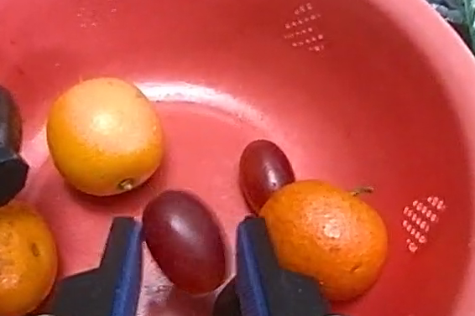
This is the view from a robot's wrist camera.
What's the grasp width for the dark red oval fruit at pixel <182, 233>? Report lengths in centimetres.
1.8

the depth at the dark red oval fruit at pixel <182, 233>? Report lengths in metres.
0.122

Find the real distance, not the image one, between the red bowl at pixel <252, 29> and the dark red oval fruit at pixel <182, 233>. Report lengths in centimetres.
9.2

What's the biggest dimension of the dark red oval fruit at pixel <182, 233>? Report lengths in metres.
0.028

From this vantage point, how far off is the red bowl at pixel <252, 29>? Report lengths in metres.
0.188

